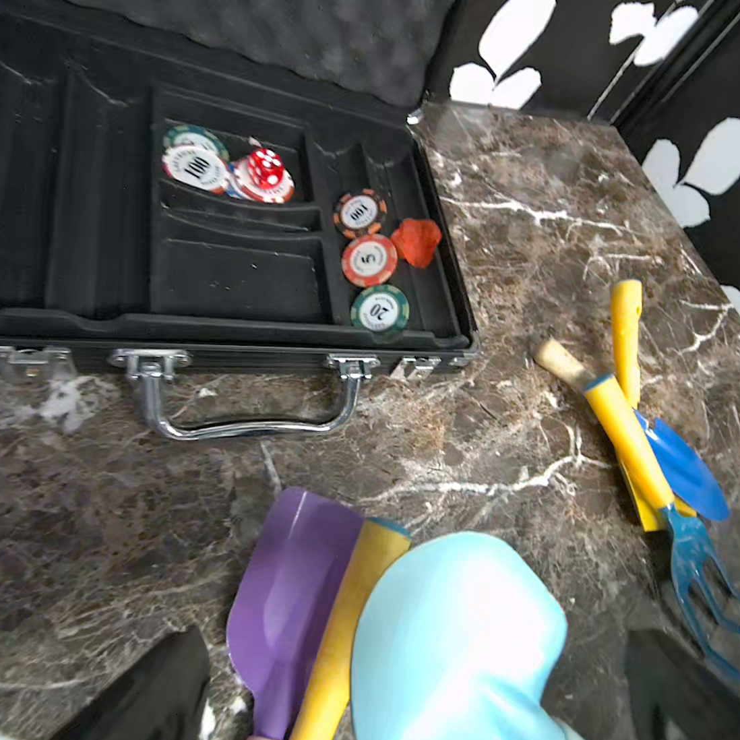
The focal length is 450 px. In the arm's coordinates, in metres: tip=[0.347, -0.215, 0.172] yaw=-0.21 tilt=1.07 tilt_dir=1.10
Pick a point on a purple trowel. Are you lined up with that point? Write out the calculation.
Purple trowel: at (290, 596)
Where the gripper would land if it went straight down: (357, 657)
Offset right in the image ≈ -0.001 m
Offset up in the image ≈ 0.029 m
Image right, in the arm's axes = (cos(yaw), sin(yaw)) = (cos(-0.21), sin(-0.21)) = (0.978, -0.208)
Image up, in the arm's axes = (-sin(yaw), cos(yaw)) = (0.208, 0.978)
Move = offset right · image right + offset up · image up = -0.001 · (0.978, -0.208) + 0.029 · (0.208, 0.978) = (0.005, 0.029) m
Target = tip + move = (0.347, -0.215) + (0.005, 0.029) = (0.352, -0.186) m
Length of the move = √(0.005² + 0.029²) = 0.029 m
Lined up (within 0.02 m)? 0.029 ≥ 0.02, so no
